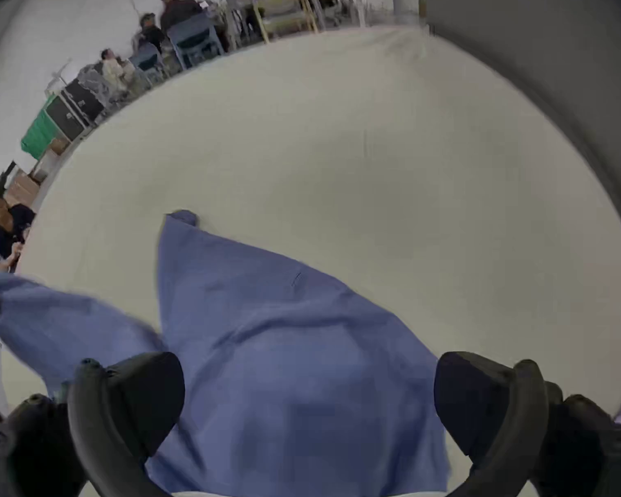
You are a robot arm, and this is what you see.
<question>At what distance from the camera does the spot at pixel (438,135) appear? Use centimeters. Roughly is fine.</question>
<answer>25 centimeters</answer>
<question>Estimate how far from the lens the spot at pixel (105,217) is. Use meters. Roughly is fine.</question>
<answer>0.32 meters</answer>
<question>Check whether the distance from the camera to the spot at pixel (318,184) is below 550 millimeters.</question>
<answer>yes</answer>
